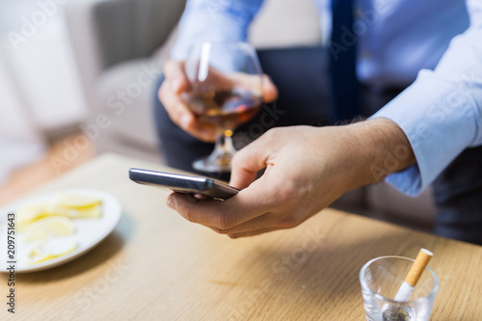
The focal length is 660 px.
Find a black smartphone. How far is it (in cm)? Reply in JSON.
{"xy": [183, 183], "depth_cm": 54.8}
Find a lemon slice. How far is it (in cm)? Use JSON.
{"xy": [48, 228], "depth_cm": 70.5}
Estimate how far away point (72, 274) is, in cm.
66.6
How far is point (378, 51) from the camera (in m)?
1.01
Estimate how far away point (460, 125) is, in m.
0.70
